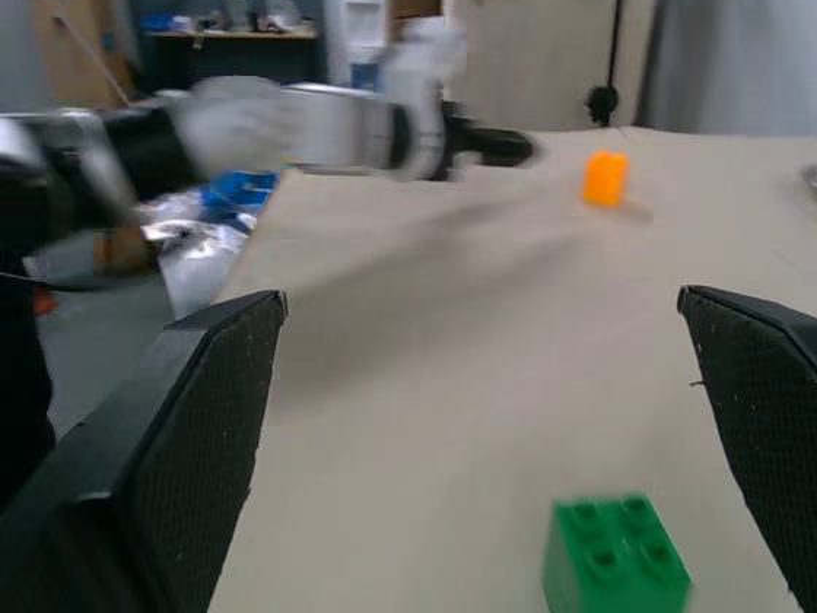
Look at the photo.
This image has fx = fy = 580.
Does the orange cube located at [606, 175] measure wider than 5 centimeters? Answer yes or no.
no
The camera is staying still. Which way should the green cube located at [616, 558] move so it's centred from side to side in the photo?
left
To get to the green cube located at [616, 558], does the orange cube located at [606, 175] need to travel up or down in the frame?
down
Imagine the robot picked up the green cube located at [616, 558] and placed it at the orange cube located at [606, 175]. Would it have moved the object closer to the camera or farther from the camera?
farther
